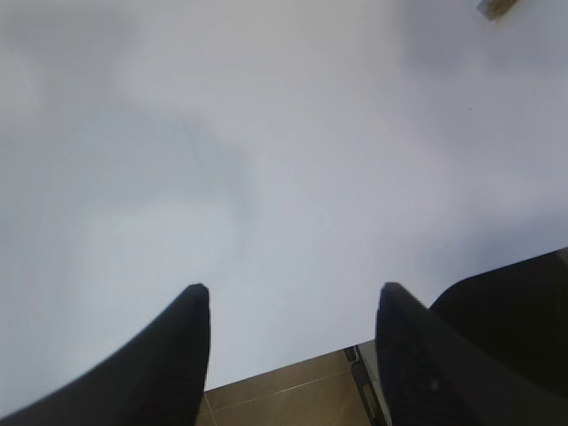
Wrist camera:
How much deeper does point column 45, row 302 sit in the image than point column 185, row 401 in inches? Round it.
=> 10
How far from point column 45, row 302 is point column 185, row 401 in inches? Round it.
=> 12
For this image, determine the depth of point column 418, row 124. Report lengths in inches. Round it.
=> 13
What's the depth of point column 296, row 153 in this frame in inches? Round it.
=> 13
Estimate the true distance between point column 172, row 79 and point column 296, row 153. Report lengths in inches. Round it.
=> 4
Please report the distance between the lens and point column 365, row 127. Report lengths in inches. Round it.
=> 13
Report the depth value at point column 172, row 79. Report lengths in inches. Round it.
=> 13
In the actual world, point column 167, row 268 is how far from point column 418, row 124 in inches? Round it.
=> 9
